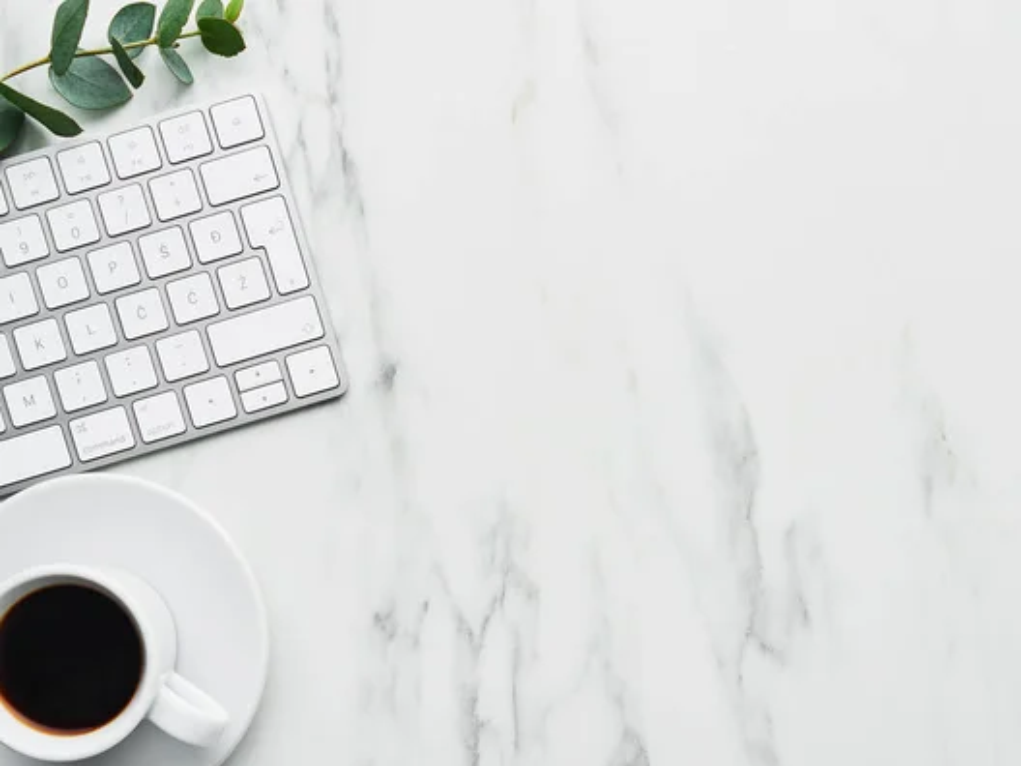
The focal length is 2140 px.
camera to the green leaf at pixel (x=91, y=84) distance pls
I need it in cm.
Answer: Around 74.9 cm.
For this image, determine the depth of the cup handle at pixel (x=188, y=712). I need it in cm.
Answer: Roughly 70.3 cm from the viewpoint.
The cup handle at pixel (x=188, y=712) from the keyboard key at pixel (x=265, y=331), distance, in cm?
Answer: They're about 13.5 cm apart.
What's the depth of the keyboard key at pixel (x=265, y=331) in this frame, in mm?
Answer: Roughly 746 mm from the viewpoint.
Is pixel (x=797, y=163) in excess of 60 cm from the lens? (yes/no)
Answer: yes
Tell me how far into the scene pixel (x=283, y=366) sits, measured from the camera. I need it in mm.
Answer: Estimated at 747 mm.
